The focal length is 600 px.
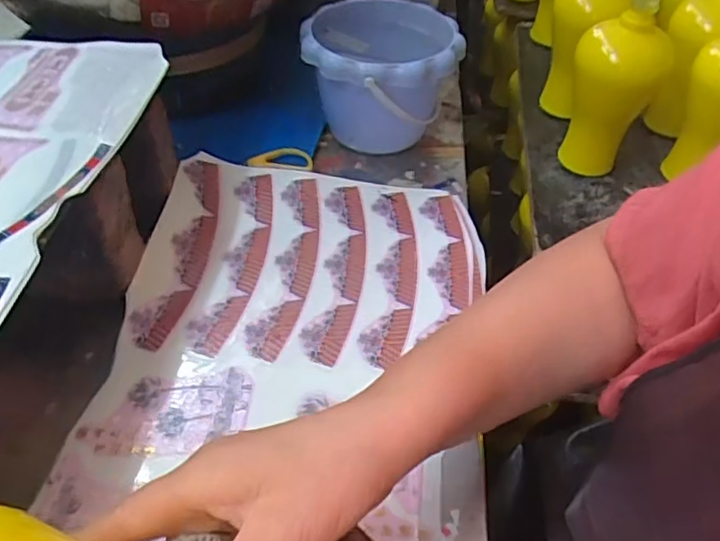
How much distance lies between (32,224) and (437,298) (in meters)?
0.298

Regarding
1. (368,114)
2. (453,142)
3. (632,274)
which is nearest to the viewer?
(632,274)

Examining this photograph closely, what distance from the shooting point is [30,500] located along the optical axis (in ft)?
1.214

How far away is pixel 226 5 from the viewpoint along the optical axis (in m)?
0.535

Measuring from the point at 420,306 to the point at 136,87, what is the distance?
0.910 ft

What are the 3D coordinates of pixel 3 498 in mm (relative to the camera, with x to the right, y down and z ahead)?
(-215, 138, 365)

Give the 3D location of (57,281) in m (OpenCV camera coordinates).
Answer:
(-0.235, 0.009, 0.469)

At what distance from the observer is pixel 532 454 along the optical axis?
45.5cm

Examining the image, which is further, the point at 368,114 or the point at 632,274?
the point at 368,114

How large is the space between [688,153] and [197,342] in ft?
2.039

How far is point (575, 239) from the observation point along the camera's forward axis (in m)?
0.390

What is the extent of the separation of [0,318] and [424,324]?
29.0 cm

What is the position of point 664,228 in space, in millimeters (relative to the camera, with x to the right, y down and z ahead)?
(163, -23, 316)

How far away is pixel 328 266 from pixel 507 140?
808 mm

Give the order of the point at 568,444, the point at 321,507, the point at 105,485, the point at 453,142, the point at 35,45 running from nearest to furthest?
the point at 321,507 < the point at 105,485 < the point at 568,444 < the point at 35,45 < the point at 453,142

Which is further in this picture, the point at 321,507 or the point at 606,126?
the point at 606,126

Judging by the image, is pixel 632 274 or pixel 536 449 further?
pixel 536 449

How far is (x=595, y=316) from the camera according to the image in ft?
1.109

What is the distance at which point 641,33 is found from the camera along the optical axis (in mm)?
627

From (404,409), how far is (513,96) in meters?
1.221

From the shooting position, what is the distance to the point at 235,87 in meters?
0.686

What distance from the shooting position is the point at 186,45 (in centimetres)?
55.8

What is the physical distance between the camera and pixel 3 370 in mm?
429
